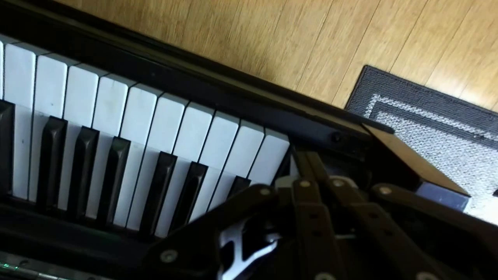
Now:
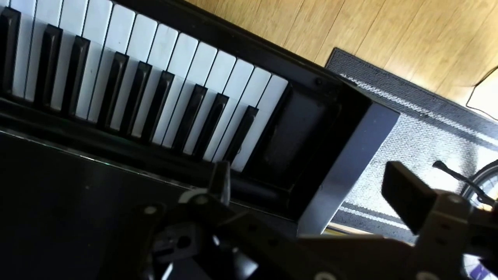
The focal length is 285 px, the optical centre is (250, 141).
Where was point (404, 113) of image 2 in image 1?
[454, 135]
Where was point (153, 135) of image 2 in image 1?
[113, 216]
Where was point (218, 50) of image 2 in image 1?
[187, 106]
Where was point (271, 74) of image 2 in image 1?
[265, 134]
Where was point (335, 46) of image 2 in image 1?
[365, 63]
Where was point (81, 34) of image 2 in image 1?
[2, 96]
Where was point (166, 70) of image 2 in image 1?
[119, 135]
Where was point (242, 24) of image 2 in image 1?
[258, 47]
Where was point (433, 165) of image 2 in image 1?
[494, 193]
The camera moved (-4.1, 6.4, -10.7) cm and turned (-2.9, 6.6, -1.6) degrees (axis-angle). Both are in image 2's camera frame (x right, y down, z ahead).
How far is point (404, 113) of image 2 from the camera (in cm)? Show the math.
Same point in image 1: (454, 135)
Lens distortion: small
With the camera's turn undone = (454, 135) rotated by (2.9, -6.6, 1.6) degrees = (409, 126)
Disparity in y = 126 − 113 = 13 px
Pixels from centre = 126 − 141 = -15 px
Depth = (focal length × move down − pixels from centre × move ahead) ÷ disparity = (285 × 6.4 − (-15) × (-10.7)) ÷ 13 = (1824 − 160.5) ÷ 13 = 1663.5 ÷ 13 = 128.0 cm
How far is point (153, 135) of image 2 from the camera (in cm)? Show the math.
Same point in image 1: (113, 216)
Lens distortion: small
With the camera's turn undone = (113, 216) rotated by (2.9, -6.6, 1.6) degrees = (70, 201)
Disparity in x = 70 − 153 = -83 px
Pixels from centre = 70 − 250 = -180 px
Depth = (focal length × move right − pixels from centre × move ahead) ÷ disparity = (285 × (-4.1) − (-180) × (-10.7)) ÷ (-83) = (-1168.5 − 1926) ÷ (-83) = -3094.5 ÷ (-83) = 37.3 cm
